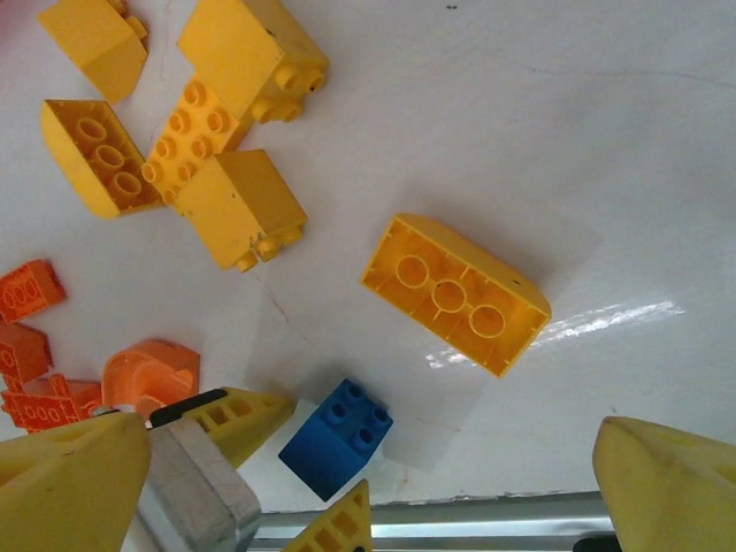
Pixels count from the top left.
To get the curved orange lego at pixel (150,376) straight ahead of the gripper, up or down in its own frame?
down
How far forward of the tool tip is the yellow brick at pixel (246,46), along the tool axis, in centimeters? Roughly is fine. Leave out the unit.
10
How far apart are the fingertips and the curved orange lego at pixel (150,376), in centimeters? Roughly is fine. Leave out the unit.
23
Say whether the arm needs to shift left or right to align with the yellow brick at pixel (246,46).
left
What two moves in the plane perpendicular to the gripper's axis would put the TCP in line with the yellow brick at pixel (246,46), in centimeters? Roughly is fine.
left 4, up 7
